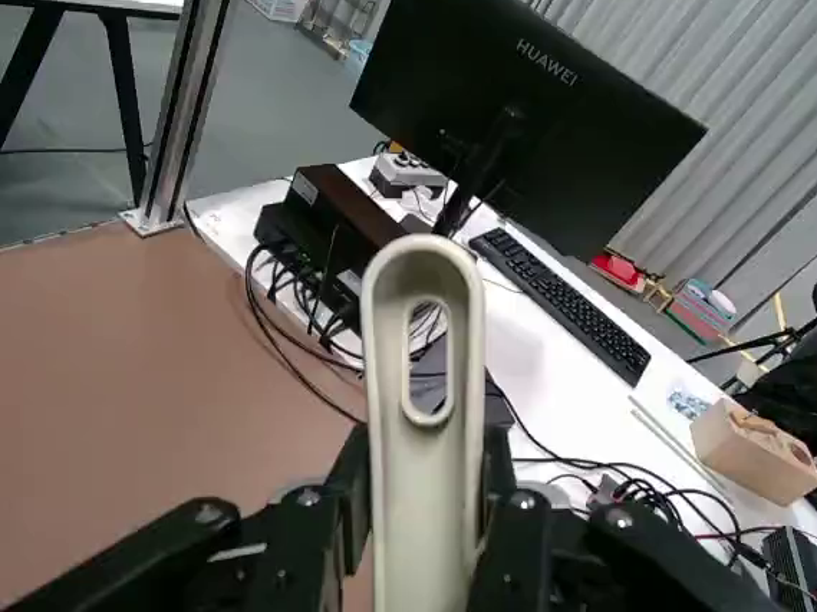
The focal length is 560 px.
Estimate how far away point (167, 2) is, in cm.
137.9
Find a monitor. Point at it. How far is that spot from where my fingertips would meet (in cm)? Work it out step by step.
Where the fingertips would meet: pixel (432, 456), depth ≈ 15.6 cm
Monitor: pixel (517, 95), depth ≈ 89.2 cm
Ahead = object depth − fingertip depth = 89.2 − 15.6 = 73.6 cm
Right of the fingertips ≈ 9.8 cm
Down from the fingertips ≈ -33.9 cm
Straight-line distance = √(ahead² + right² + down²) = √(73.6² + 9.8² + (-33.9)²) = 81.6 cm
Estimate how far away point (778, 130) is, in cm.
316.1
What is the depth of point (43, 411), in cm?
52.3
